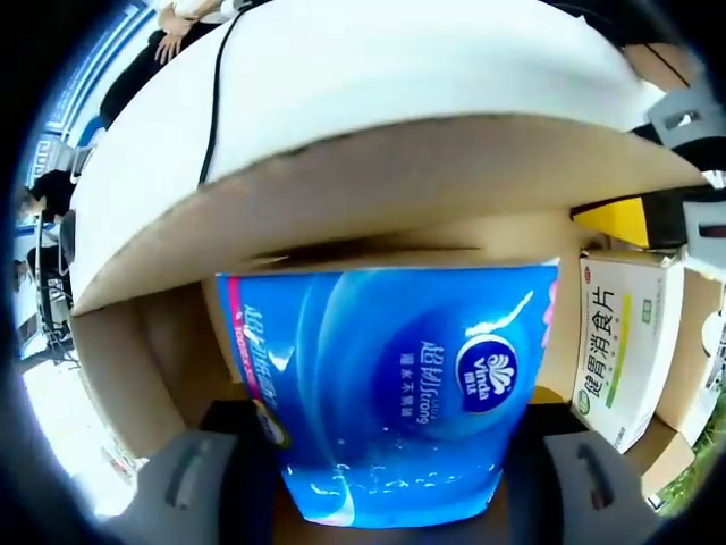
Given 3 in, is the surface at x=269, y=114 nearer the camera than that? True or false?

false

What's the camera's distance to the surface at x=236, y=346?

Close to 2.4 in.

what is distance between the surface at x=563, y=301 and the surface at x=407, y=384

I get 4.3 in.

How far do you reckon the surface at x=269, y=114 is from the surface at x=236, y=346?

The distance is about 5.1 in.

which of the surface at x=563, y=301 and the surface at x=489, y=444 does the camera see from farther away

Looks like the surface at x=563, y=301.

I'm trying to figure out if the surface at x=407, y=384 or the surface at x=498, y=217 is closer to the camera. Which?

Pretty sure it's the surface at x=407, y=384.

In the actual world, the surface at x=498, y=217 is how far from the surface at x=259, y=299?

About 4.1 in, straight-line.

